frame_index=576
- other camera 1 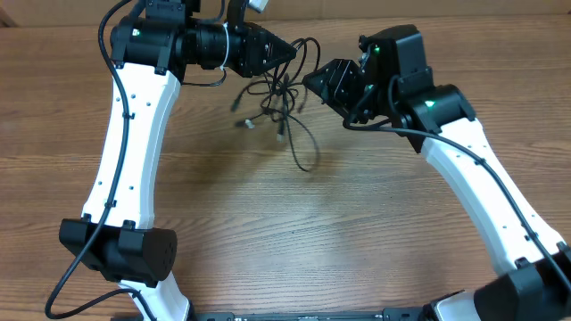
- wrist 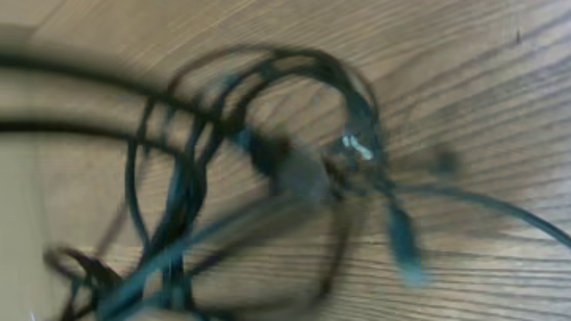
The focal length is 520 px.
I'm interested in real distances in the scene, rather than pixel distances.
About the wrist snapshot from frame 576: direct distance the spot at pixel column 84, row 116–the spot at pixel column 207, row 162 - 12 inches
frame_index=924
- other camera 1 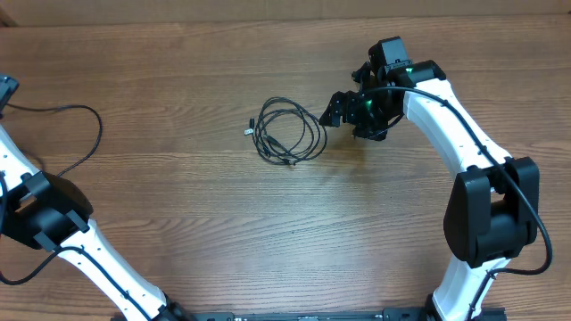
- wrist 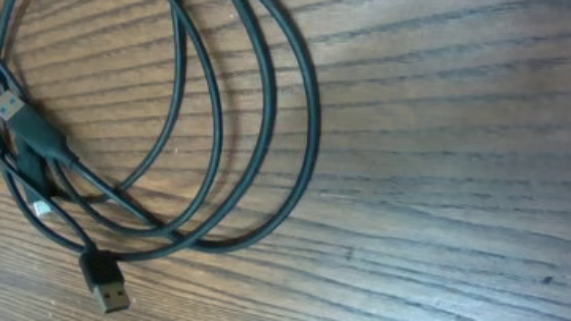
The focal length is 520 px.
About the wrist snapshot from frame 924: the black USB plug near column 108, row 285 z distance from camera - 9 inches
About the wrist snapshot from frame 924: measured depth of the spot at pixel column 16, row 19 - 9 inches
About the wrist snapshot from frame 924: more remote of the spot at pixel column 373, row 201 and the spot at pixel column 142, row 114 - the spot at pixel column 142, row 114
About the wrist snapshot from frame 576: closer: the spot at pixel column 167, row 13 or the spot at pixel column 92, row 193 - the spot at pixel column 167, row 13
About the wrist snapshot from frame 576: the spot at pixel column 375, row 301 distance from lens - 15 inches
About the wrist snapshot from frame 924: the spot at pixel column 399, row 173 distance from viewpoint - 7 inches
